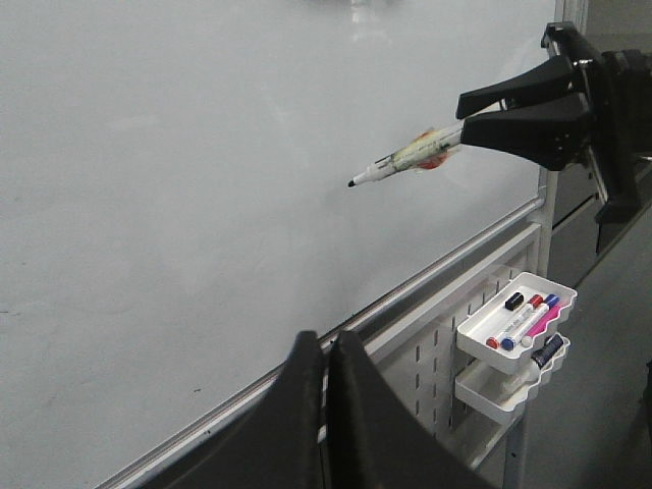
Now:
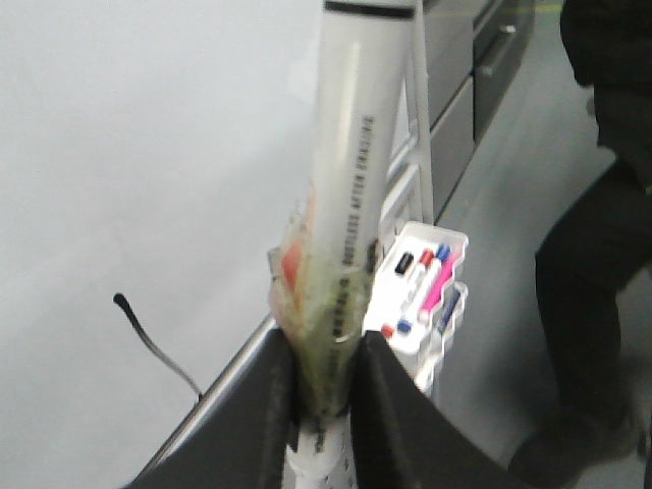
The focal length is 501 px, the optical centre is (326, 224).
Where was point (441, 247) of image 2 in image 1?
[551, 296]
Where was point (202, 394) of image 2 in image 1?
[357, 311]
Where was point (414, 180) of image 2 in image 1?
[534, 236]
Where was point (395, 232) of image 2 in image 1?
[510, 276]
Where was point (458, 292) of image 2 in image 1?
[561, 341]
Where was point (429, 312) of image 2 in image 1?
[532, 337]
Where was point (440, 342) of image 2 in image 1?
[538, 374]
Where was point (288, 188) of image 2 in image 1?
[441, 192]
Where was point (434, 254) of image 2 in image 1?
[543, 299]
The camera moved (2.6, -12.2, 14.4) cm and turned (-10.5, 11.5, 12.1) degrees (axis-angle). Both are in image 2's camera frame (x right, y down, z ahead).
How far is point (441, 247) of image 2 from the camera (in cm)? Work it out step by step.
Match in image 1: (551, 296)
Lens distortion: small
With the camera's turn undone = (551, 296) rotated by (10.5, -11.5, -12.1) degrees = (439, 167)
Parallax in y = 167 - 247 = -80 px
Pixels from centre = 167 - 224 = -57 px
Depth = (focal length · move down - pixels from centre · move ahead) / parallax = (501 · (-12.2) - (-57) · 14.4) / (-80) = (-6112.2 - (-820.8)) / (-80) = -5291.4 / (-80) = 66.1 cm
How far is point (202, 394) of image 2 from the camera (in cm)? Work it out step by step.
Match in image 1: (357, 311)
Lens distortion: small
With the camera's turn undone = (357, 311) rotated by (10.5, -11.5, -12.1) degrees = (265, 221)
Parallax in y = 221 - 394 = -173 px
Pixels from centre = 221 - 224 = -3 px
Depth = (focal length · move down - pixels from centre · move ahead) / parallax = (501 · (-12.2) - (-3) · 14.4) / (-173) = (-6112.2 - (-43.2)) / (-173) = -6069 / (-173) = 35.1 cm
